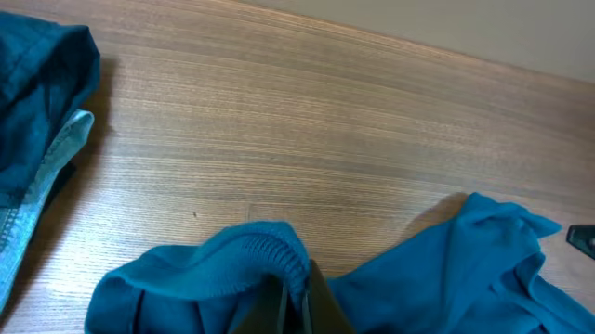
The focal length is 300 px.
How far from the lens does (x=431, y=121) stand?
0.422 metres

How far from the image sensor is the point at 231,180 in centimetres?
32.7

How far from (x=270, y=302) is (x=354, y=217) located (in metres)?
0.290

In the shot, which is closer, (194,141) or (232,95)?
(194,141)

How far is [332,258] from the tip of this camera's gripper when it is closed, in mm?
240

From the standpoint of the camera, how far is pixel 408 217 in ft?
1.187

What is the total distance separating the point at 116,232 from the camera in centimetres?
28.4

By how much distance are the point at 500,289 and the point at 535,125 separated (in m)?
0.284

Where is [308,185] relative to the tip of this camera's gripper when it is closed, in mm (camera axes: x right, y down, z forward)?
(13, -14, 251)

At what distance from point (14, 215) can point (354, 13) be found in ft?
1.456

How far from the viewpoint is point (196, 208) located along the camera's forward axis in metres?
0.309

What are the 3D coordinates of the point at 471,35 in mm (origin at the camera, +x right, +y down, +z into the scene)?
(262, -199, 450)

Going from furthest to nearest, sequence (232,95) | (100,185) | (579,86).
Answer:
1. (579,86)
2. (232,95)
3. (100,185)

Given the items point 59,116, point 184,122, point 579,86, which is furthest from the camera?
point 579,86

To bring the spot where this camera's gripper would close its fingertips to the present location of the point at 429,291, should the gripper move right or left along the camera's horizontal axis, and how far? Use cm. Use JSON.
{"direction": "right", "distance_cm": 14.1}

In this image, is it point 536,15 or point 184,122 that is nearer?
point 184,122

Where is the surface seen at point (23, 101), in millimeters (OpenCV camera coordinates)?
(-225, -54, 245)

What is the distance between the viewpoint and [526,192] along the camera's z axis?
419 mm

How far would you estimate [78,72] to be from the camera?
296 millimetres

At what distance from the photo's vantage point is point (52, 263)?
0.264m

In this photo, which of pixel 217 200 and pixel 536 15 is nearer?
pixel 217 200

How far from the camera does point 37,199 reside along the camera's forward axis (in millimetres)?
249

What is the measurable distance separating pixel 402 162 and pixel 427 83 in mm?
146

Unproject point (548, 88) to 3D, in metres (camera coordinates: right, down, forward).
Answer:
(0.428, -0.135, 0.508)

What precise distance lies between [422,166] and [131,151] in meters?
0.345

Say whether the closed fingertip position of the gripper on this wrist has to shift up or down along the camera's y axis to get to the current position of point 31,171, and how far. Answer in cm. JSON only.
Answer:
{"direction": "up", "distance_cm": 3.1}

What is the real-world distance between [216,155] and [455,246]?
11.28 inches
